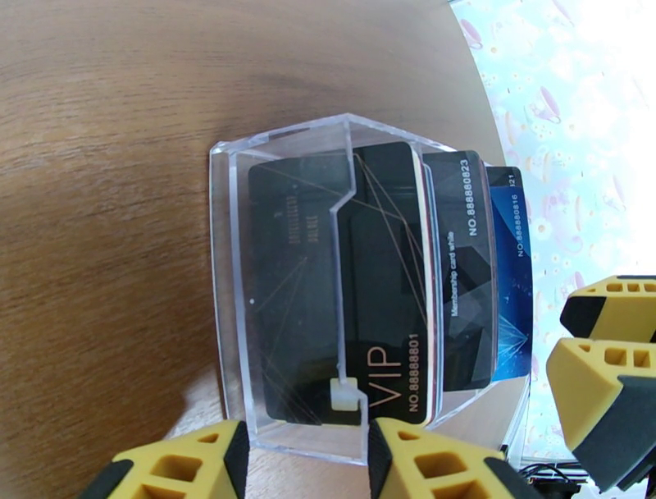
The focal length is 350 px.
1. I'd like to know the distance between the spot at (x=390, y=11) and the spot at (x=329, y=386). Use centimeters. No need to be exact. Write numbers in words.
twenty-nine centimetres
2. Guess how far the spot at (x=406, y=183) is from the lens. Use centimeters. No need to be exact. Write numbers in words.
nine centimetres
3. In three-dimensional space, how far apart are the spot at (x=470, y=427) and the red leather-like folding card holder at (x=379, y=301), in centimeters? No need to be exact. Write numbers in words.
not in this picture
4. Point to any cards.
(x=376, y=280)
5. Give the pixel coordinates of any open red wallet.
open red wallet not found
